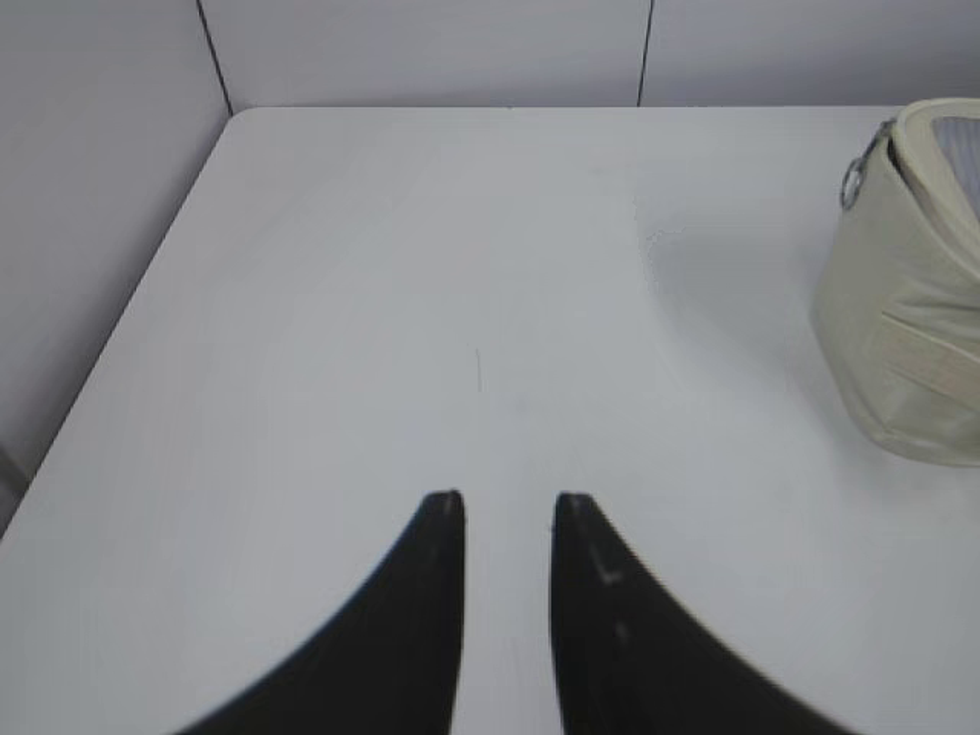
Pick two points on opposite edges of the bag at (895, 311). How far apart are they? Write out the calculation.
Real span ≈ 18.0 cm
Opposite edges: (895, 117), (895, 454)
Apparent span = 454 − 117 = 337 px
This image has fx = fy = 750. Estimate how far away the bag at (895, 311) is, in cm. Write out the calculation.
Depth = focal length × real span / apparent span = 750 × 18.0 / 337 = 40.1 cm
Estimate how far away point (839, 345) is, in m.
0.447
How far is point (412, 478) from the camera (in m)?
0.409
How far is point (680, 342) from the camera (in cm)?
47.6
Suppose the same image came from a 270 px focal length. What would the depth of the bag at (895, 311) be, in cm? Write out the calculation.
Depth = focal length × real span / apparent span = 270 × 18.0 / 337 = 14.4 cm
